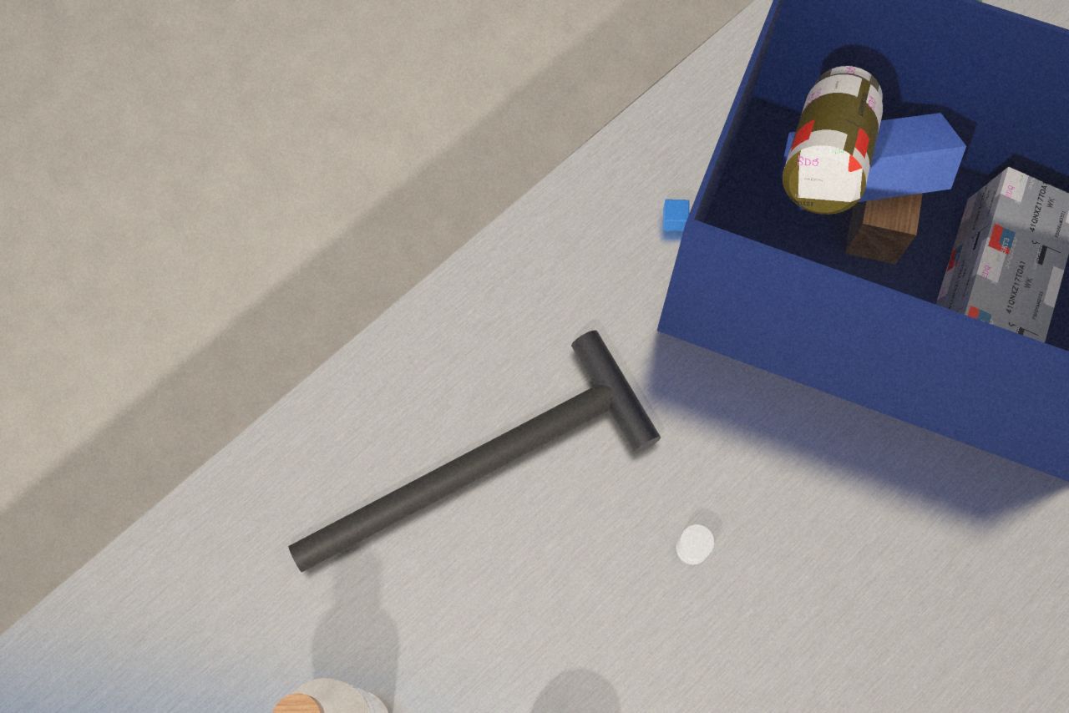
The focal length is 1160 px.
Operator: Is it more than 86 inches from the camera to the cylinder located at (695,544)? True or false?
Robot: False
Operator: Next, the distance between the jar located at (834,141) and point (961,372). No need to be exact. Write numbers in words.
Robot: Eight inches
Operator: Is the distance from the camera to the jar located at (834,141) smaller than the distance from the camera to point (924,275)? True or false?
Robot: True
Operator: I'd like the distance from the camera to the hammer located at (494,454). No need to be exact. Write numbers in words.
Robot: Thirty-eight inches
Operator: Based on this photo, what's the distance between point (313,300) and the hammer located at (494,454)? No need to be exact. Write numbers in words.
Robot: Thirty-four inches
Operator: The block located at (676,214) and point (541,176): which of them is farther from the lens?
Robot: Point (541,176)
